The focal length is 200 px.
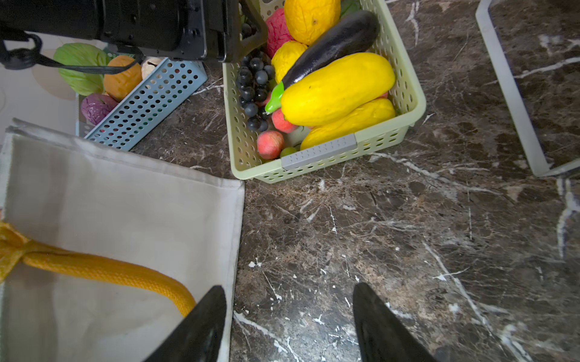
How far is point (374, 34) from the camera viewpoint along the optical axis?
22.9 centimetres

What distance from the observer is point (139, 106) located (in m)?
0.404

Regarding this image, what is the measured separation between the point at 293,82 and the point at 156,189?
19.9cm

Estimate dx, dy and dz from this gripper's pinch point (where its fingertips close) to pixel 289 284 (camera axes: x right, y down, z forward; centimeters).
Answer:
(0.1, 8.1, 17.5)

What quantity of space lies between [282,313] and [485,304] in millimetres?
216

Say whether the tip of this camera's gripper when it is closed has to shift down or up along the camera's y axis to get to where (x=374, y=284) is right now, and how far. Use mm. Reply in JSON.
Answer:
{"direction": "down", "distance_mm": 63}

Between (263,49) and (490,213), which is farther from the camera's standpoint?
(263,49)

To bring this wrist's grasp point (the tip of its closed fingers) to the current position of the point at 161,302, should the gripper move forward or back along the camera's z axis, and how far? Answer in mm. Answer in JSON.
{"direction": "forward", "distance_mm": 108}

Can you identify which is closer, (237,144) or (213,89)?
(237,144)

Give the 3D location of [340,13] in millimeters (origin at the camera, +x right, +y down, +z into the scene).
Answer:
(69, -212, 278)

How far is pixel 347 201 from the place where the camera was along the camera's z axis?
10.48 inches

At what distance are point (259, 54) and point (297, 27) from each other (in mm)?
62

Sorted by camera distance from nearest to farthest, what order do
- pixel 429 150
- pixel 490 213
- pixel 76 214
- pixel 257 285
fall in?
pixel 76 214 < pixel 490 213 < pixel 429 150 < pixel 257 285

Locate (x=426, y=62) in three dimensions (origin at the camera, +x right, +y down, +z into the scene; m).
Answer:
(0.181, -0.144, 0.268)

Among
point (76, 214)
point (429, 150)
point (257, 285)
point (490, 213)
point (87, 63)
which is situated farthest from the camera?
point (87, 63)

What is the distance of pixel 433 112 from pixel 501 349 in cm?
23.3

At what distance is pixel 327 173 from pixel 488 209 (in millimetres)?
174

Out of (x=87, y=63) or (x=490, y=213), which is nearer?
(x=490, y=213)

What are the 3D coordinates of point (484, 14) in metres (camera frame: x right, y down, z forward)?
(0.243, -0.192, 0.253)

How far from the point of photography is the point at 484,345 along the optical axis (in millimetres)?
189

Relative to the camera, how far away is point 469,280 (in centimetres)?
20.4

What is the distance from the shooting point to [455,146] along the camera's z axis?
0.770ft

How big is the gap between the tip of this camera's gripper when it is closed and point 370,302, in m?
0.037

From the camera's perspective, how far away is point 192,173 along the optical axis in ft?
0.901

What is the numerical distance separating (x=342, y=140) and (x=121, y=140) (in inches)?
19.18

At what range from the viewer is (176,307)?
8.14 inches

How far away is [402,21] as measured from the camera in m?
0.295
